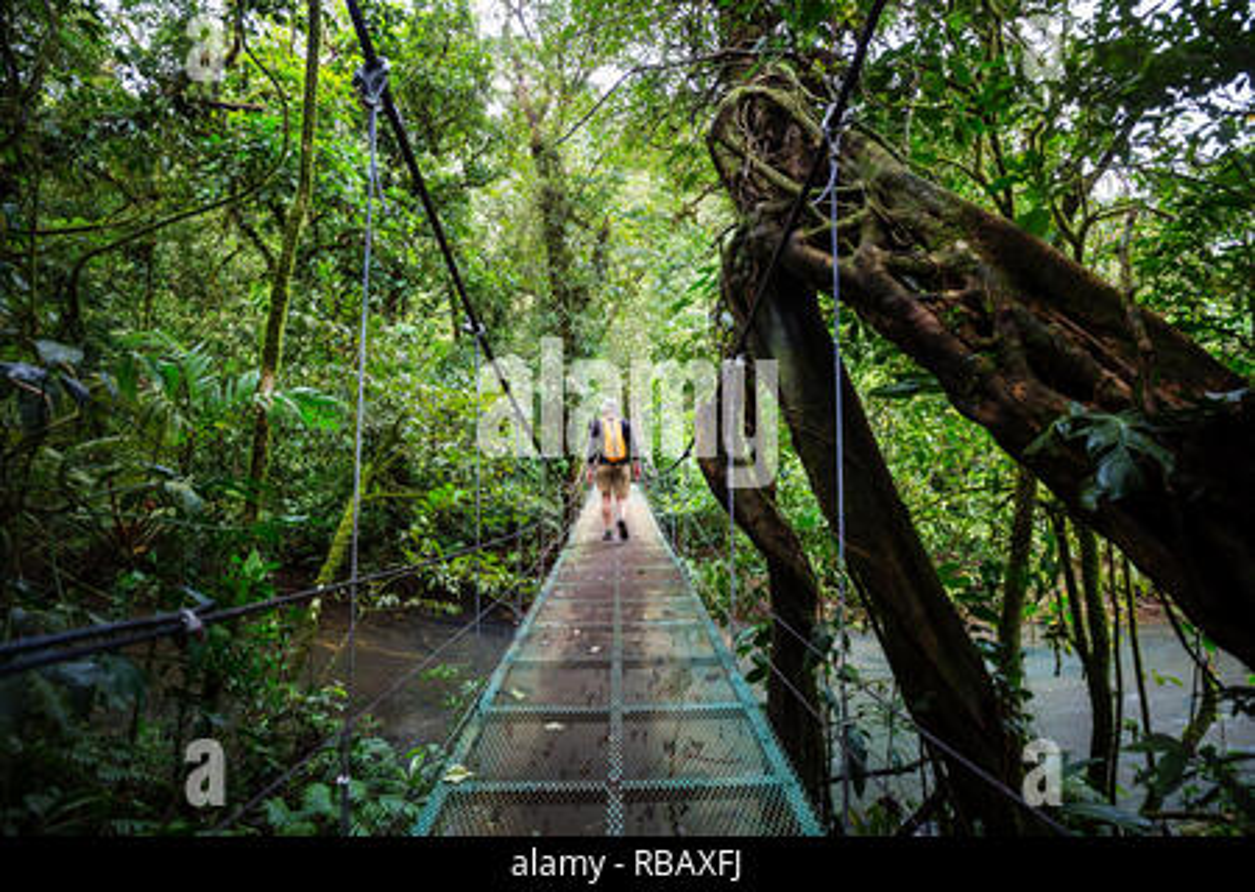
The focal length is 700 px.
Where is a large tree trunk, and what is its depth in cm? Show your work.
Position in the image: (885, 550)
Edges: (740, 238), (1013, 829)
Apparent size = √((1013 − 740)² + (829 − 238)²) = 651 px
Real size ≈ 330.5 cm
Distance from the camera = focal length × real size / apparent size = 700 × 330.5 / 651 = 355.4 cm
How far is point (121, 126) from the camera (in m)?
3.981
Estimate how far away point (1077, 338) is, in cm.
287.0
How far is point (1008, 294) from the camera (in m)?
2.989
